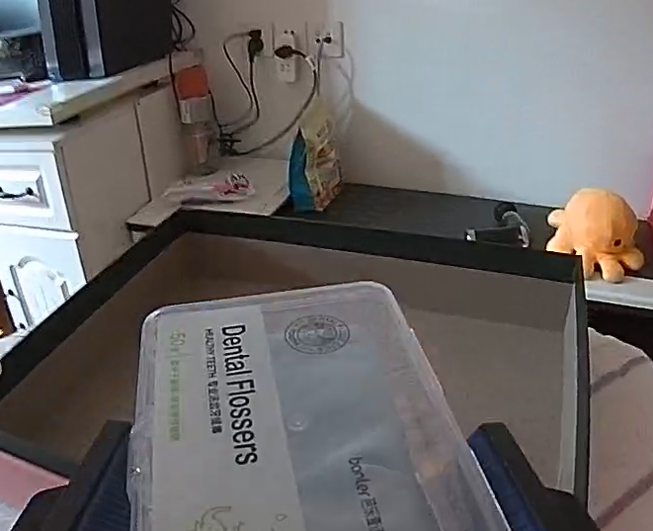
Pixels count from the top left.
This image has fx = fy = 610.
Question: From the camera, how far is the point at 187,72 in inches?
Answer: 54 inches

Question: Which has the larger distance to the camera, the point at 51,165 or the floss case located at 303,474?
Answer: the point at 51,165

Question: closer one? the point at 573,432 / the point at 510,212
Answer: the point at 573,432

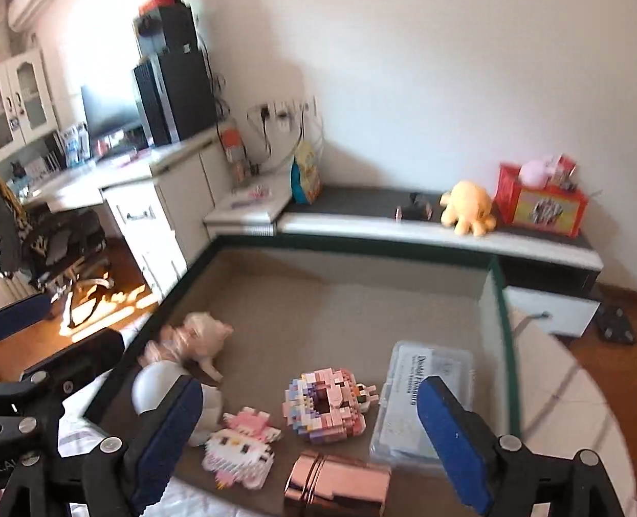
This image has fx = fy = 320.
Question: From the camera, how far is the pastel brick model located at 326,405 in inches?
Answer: 7 inches

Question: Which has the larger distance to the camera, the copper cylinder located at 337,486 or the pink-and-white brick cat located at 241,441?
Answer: the pink-and-white brick cat

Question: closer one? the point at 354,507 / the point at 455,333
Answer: the point at 354,507

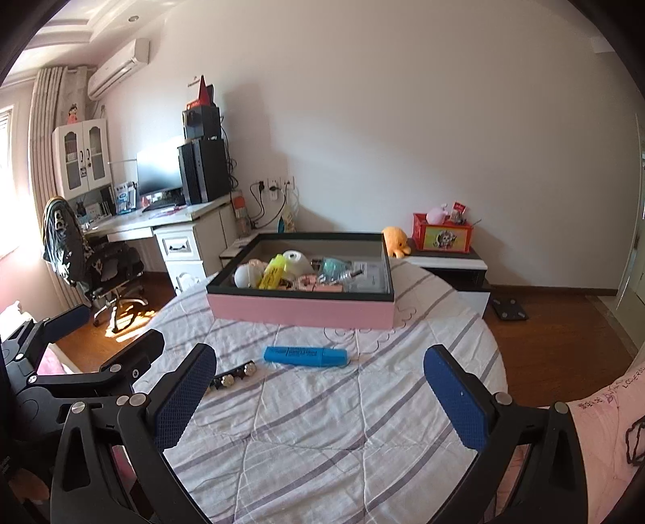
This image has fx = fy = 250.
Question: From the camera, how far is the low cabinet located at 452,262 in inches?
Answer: 47 inches

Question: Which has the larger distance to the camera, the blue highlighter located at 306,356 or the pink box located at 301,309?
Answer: the pink box

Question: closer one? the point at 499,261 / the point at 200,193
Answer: the point at 200,193

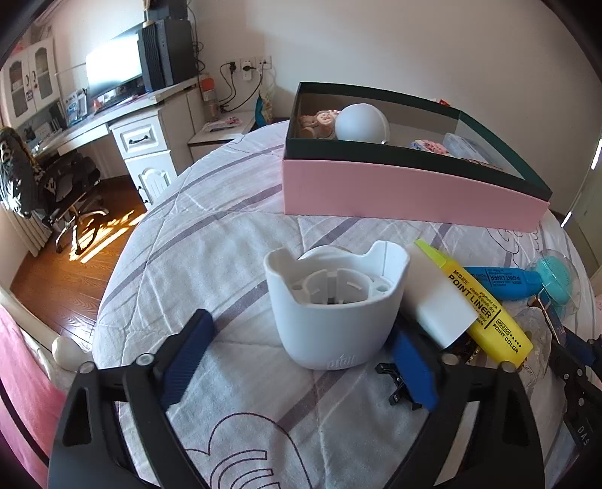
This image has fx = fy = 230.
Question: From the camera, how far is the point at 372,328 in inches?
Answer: 3 inches

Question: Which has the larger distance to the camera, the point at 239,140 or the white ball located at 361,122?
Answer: the point at 239,140

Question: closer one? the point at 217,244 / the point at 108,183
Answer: the point at 217,244

